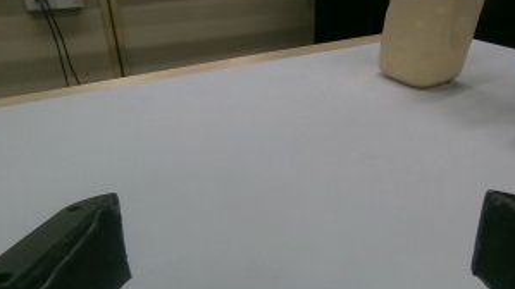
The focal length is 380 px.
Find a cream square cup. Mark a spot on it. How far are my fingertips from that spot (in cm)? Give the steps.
Where the fingertips would meet: pixel (294, 207), depth ≈ 11.4 cm
Cream square cup: pixel (433, 14), depth ≈ 38.8 cm
Ahead = object depth - fingertip depth = 38.8 - 11.4 = 27.4 cm
Right of the fingertips ≈ 16.9 cm
Down from the fingertips ≈ -18.4 cm
Straight-line distance = √(ahead² + right² + down²) = √(27.4² + 16.9² + (-18.4)²) = 37.1 cm
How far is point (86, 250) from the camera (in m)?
0.075
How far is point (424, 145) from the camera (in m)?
0.326
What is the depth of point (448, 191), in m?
0.270
